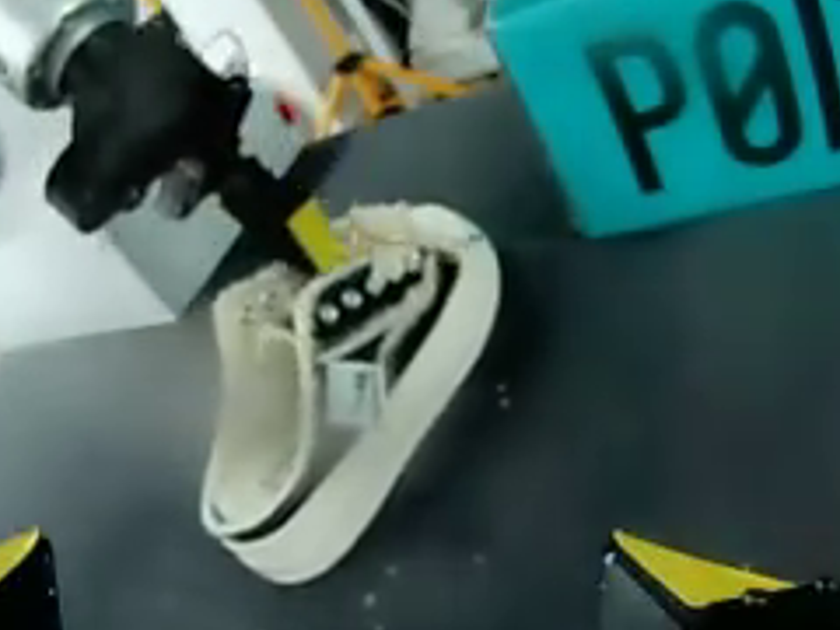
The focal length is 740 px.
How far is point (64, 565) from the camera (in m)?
0.483
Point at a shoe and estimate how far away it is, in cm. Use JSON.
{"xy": [341, 362], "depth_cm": 37.1}
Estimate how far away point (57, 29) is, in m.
0.377
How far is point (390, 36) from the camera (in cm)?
268.6
